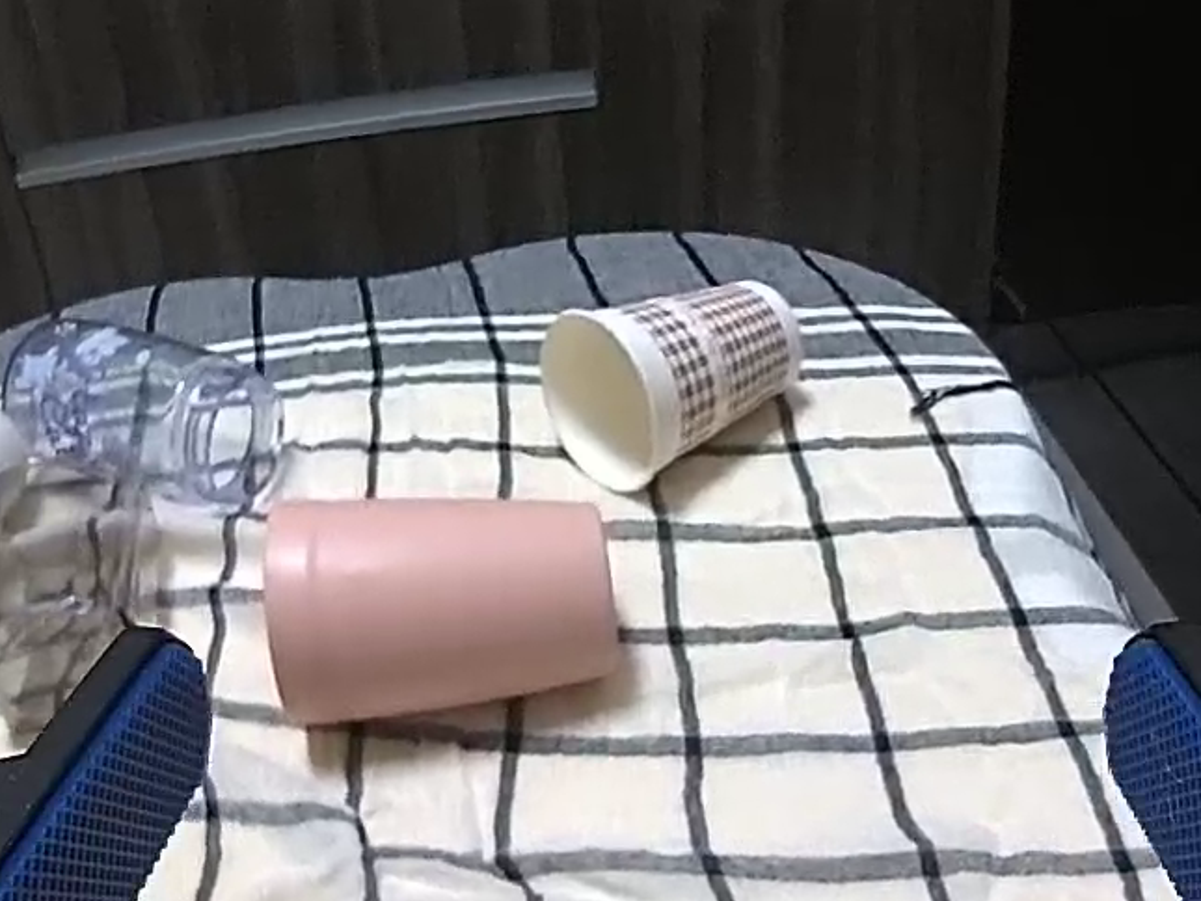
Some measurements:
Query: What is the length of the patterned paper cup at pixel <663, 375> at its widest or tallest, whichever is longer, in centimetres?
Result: 10.8 centimeters.
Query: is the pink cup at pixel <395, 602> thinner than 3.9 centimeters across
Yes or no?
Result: No.
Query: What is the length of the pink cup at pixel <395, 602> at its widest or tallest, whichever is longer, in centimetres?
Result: 10.8 centimeters.
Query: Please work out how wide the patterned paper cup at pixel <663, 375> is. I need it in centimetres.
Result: 6.2 centimeters.
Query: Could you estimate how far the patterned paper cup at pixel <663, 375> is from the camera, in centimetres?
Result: 43.9 centimeters.
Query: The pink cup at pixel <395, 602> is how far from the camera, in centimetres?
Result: 33.9 centimeters.
